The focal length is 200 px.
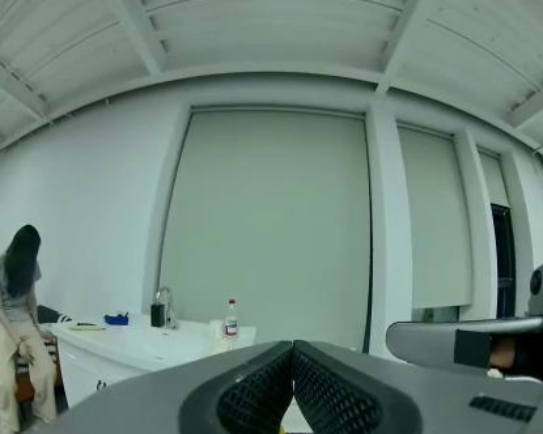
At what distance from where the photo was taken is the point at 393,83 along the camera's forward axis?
61.61 inches

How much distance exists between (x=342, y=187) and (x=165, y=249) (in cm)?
157.0

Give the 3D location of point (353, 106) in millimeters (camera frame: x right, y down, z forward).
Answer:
(785, -1122, 1770)

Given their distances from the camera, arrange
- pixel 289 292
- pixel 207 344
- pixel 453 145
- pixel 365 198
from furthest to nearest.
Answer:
pixel 453 145 > pixel 365 198 > pixel 289 292 > pixel 207 344

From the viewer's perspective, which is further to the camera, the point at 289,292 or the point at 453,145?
the point at 453,145

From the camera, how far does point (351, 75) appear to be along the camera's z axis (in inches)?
62.06

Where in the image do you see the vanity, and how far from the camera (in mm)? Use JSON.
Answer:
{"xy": [143, 344], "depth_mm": 890}

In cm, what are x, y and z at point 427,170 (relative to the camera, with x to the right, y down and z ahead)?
(156.8, -52.8, 167.3)

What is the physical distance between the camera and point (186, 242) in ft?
5.077

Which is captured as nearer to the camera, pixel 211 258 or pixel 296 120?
pixel 211 258

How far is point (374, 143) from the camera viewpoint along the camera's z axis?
1.606 m

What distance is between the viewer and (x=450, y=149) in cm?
175.7

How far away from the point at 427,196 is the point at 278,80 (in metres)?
1.827

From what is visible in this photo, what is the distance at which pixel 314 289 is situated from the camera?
1.393 m

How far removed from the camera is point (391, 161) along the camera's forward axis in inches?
58.87

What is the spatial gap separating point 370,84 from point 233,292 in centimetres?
236.9

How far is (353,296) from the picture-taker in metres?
1.364

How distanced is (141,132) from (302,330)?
2286 millimetres
